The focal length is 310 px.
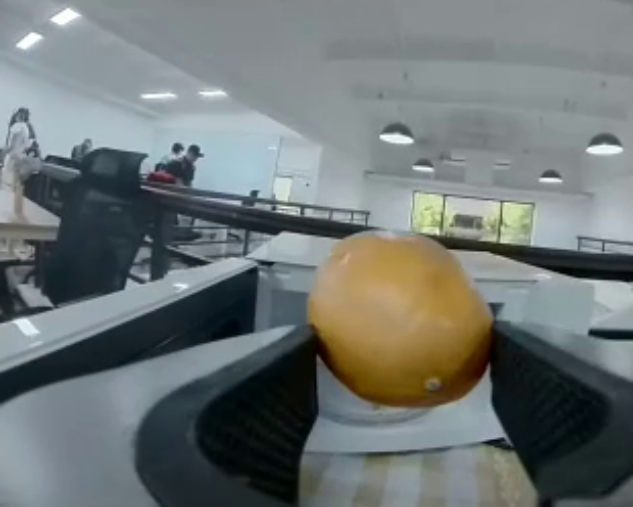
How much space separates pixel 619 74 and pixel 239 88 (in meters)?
5.353

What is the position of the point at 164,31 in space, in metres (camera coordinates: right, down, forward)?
(-1.550, -1.919, 2.368)

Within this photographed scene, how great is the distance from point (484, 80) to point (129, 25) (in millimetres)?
4838

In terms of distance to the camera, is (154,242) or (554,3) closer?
(154,242)

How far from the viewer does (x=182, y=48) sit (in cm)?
260.4

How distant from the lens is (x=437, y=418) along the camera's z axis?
1.353 ft

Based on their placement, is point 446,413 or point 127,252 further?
point 127,252

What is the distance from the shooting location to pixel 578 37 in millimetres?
2291

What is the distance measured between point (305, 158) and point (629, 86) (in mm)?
5879

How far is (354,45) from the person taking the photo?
4068mm

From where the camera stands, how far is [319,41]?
13.520ft

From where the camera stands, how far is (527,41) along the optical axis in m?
2.775

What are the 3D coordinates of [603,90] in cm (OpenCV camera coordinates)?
(443.2, -234.0, 297.4)

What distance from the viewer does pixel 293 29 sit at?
12.074 feet

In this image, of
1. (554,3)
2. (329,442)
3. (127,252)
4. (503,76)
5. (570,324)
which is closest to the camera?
(570,324)

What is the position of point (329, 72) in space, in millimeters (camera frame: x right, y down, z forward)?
(110, -3094, 4749)

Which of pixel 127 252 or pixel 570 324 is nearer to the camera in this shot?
pixel 570 324

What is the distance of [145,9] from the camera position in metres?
2.126

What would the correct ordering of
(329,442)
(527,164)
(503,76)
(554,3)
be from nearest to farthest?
1. (329,442)
2. (554,3)
3. (503,76)
4. (527,164)

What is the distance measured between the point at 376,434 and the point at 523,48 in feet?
15.639

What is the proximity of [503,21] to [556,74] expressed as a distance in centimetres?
137.5

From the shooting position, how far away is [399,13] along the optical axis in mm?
3059

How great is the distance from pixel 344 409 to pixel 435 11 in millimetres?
4227
